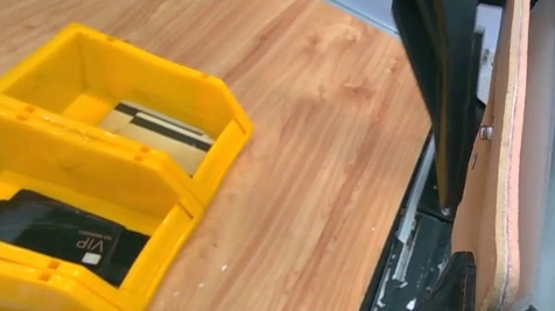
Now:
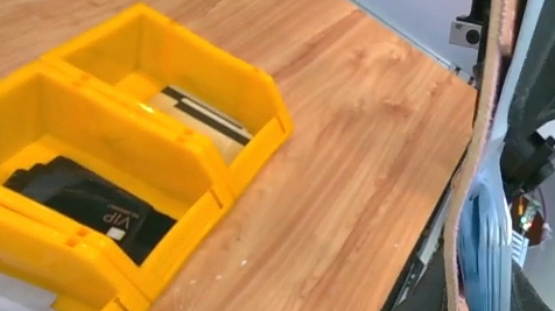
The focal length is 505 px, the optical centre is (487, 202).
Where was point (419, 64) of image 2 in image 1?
[375, 41]
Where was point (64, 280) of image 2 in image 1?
out of view
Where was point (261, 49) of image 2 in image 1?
[211, 49]
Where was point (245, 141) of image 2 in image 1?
[207, 147]
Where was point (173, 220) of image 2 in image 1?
[146, 237]
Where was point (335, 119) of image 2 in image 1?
[296, 111]
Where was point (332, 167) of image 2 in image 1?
[300, 160]
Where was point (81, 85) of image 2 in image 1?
[26, 118]
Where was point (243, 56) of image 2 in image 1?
[192, 60]
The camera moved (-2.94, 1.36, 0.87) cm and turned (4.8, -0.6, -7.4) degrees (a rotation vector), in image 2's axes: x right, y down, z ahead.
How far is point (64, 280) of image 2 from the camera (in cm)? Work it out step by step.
Same point in image 1: out of view, so can't triangulate
Estimated depth ≈ 36.4 cm
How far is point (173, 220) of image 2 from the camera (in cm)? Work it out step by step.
Same point in image 1: (146, 237)
Lens distortion: small
With the camera's turn undone = (146, 237) rotated by (-4.8, 0.6, 7.4) degrees = (147, 235)
Shift in x = 147 − 173 = -26 px
Pixels from centre = 147 − 487 = -340 px
Depth = (focal length × move right − pixels from centre × move ahead) ÷ shift = (505 × (-2.94) − (-340) × 0.87) ÷ (-26) = (-1484.7 − (-295.8)) ÷ (-26) = -1188.9 ÷ (-26) = 45.7 cm
